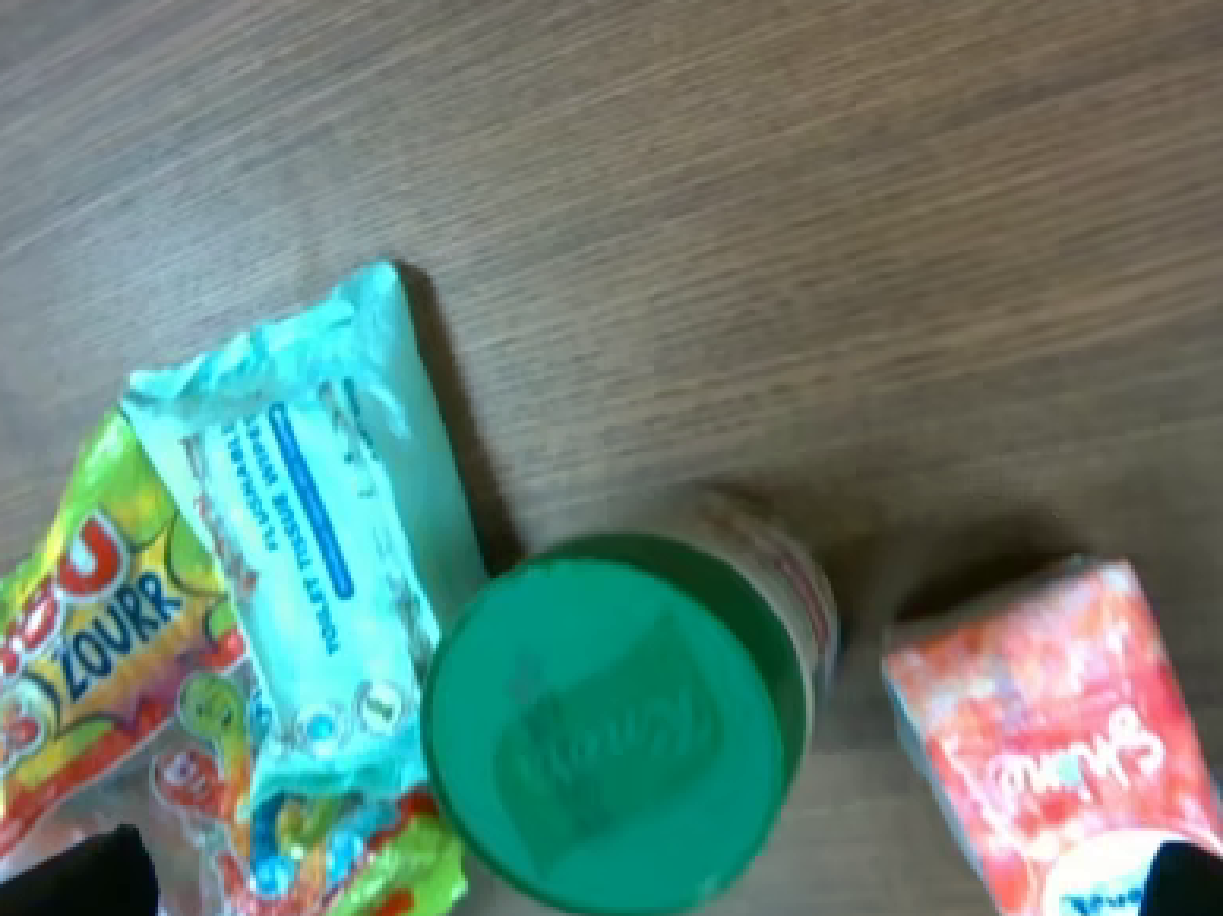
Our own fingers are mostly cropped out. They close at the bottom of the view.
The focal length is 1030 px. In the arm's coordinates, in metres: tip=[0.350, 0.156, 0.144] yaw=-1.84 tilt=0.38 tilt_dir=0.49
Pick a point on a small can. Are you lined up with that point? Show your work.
Small can: pixel (630, 674)
Where the gripper would land: (775, 647)
Error right in the picture: about -0.024 m
Error up in the picture: about -0.004 m
Picture right, in the arm's axes = (cos(yaw), sin(yaw)) = (cos(-1.84), sin(-1.84)) = (-0.266, -0.964)
Picture up, in the arm's axes = (-sin(yaw), cos(yaw)) = (0.964, -0.266)
Move = error right * picture right + error up * picture up = -0.024 * (-0.266, -0.964) + (-0.004) * (0.964, -0.266) = (0.003, 0.024) m
Target = tip + move = (0.350, 0.156) + (0.003, 0.024) = (0.353, 0.180) m
Length of the move = sqrt(0.003^2 + 0.024^2) = 0.024 m
Lined up (within 0.02 m)? 0.024 >= 0.02, so no
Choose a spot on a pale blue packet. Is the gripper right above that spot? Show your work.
Pale blue packet: pixel (285, 424)
Where the gripper would land: (775, 647)
Error right in the picture: about -0.124 m
Error up in the picture: about 0.031 m
Picture right, in the arm's axes = (cos(yaw), sin(yaw)) = (cos(-1.84), sin(-1.84)) = (-0.266, -0.964)
Picture up, in the arm's axes = (-sin(yaw), cos(yaw)) = (0.964, -0.266)
Move = error right * picture right + error up * picture up = -0.124 * (-0.266, -0.964) + 0.031 * (0.964, -0.266) = (0.063, 0.111) m
Target = tip + move = (0.350, 0.156) + (0.063, 0.111) = (0.413, 0.267) m
Length of the move = sqrt(0.063^2 + 0.111^2) = 0.128 m
Lined up (within 0.02 m)? 0.128 >= 0.02, so no
